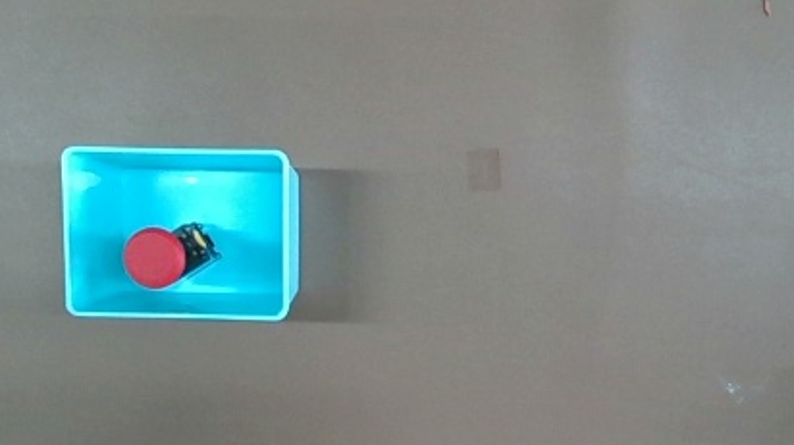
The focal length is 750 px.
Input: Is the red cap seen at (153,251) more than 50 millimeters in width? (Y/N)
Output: N
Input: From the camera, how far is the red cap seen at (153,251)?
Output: approximately 46.4 centimeters
